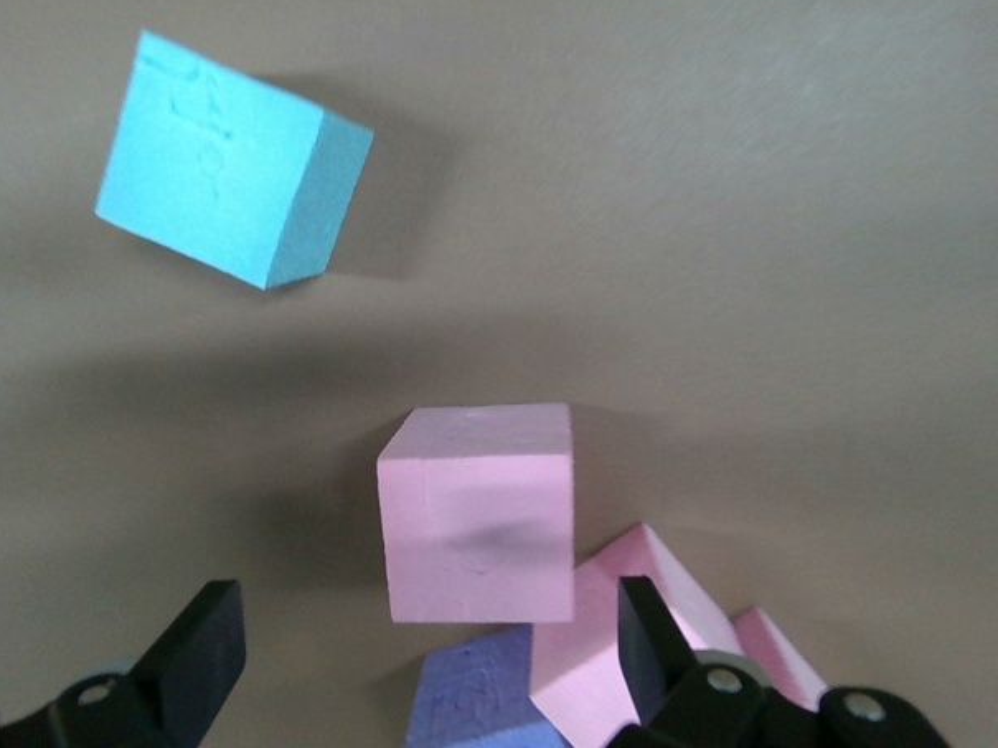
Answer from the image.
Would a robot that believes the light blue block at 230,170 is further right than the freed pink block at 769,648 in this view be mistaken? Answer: yes
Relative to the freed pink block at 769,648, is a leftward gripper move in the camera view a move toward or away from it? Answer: away from
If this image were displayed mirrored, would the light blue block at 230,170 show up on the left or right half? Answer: right
